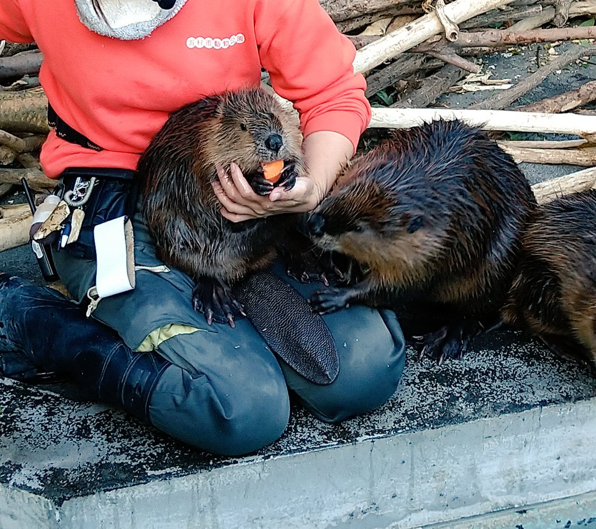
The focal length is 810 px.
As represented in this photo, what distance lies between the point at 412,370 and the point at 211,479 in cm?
60

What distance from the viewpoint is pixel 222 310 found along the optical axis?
1810mm

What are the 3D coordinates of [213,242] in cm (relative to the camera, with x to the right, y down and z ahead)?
(-20, -5, 186)

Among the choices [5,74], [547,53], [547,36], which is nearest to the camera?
[5,74]

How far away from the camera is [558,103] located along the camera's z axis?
10.7ft

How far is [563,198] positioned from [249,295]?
2.89 feet

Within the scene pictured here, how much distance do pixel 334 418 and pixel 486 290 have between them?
58 cm

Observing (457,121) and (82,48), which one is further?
(457,121)

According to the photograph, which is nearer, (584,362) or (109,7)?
(109,7)

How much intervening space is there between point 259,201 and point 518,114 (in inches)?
56.1

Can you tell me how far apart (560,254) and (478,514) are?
66 cm

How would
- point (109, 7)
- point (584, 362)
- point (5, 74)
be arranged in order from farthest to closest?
1. point (5, 74)
2. point (584, 362)
3. point (109, 7)

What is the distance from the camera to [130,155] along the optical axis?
6.18 feet

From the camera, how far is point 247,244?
6.21 ft

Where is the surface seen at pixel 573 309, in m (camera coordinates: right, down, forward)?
(0.67, 0.11, 1.97)

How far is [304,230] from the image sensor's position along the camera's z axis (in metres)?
1.93

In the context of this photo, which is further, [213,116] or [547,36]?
[547,36]

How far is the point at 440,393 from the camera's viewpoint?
6.24 ft

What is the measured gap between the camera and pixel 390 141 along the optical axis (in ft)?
6.92

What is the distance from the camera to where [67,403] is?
184cm

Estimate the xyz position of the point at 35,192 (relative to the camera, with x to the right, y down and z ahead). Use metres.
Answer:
(-0.91, -0.25, 2.79)

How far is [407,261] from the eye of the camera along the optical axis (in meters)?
1.98

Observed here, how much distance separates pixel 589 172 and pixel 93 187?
1744 millimetres
